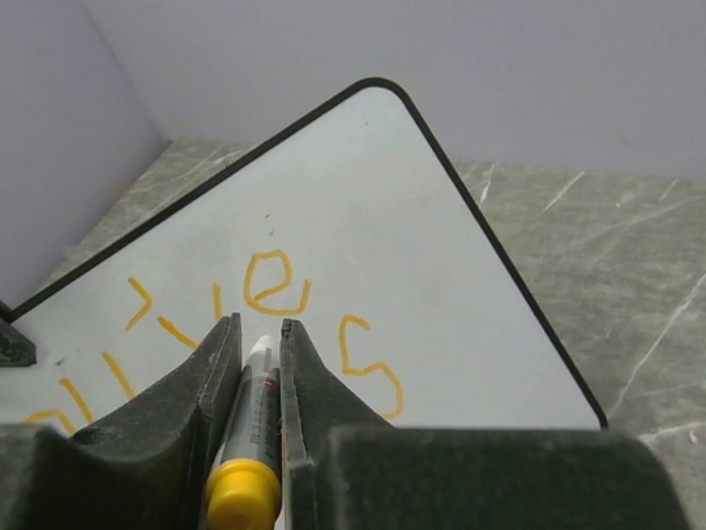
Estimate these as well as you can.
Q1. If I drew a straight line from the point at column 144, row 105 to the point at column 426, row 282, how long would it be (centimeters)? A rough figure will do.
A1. 72 centimeters

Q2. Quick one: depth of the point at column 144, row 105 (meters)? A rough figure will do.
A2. 0.91 meters

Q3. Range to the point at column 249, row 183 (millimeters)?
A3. 350 millimeters

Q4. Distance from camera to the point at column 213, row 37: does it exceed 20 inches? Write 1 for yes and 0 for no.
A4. 1

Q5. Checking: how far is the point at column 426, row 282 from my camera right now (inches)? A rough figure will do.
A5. 14 inches

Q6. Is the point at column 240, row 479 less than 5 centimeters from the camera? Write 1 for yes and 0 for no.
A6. 0

